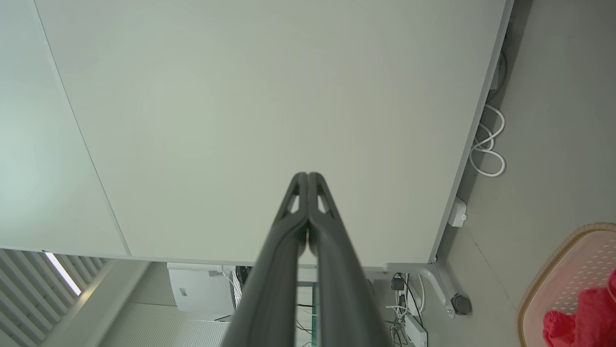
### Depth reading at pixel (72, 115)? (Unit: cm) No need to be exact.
About 72cm.

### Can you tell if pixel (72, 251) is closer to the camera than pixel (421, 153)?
No.

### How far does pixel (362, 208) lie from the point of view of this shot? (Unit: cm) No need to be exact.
About 85cm.

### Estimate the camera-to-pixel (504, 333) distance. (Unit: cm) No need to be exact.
About 66cm.

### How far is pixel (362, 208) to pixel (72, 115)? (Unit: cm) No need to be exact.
About 93cm.

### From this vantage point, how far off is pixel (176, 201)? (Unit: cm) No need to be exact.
About 87cm.

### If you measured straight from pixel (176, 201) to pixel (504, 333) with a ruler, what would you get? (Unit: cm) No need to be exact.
About 106cm.

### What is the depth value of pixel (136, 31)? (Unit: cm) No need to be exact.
About 61cm.

